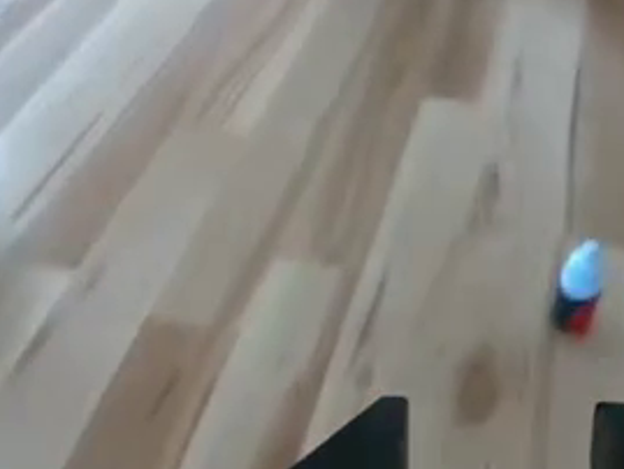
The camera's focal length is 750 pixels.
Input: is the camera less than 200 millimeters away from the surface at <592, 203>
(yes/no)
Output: no
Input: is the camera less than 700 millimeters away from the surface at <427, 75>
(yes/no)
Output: yes
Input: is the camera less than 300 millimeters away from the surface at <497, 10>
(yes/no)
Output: no
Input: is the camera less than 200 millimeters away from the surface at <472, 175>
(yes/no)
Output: no
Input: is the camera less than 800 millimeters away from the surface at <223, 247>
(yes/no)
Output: yes
